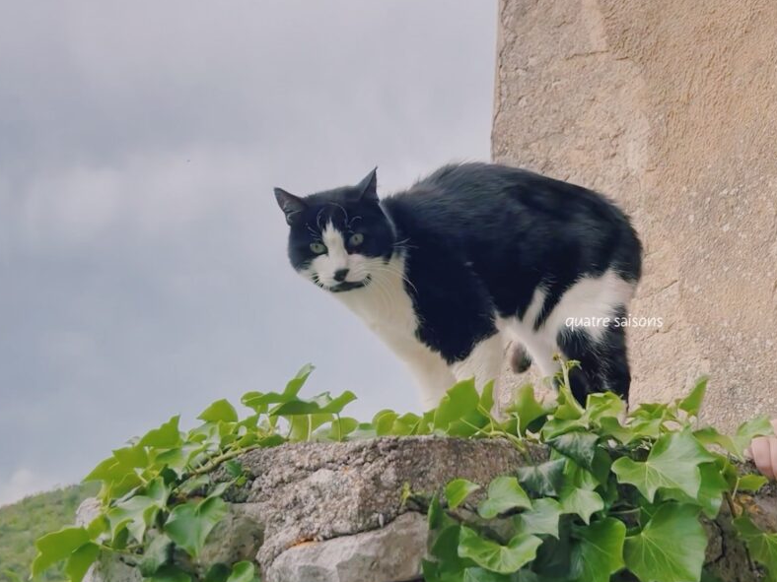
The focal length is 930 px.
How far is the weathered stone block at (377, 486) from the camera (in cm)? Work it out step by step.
Edges: (257, 553), (544, 449)
Real size ≈ 20.7 cm
Apparent size = √((544 − 257)² + (553 − 449)²) = 305 px
Depth = focal length × real size ÷ apparent size = 930 × 20.7 ÷ 305 = 63.1 cm
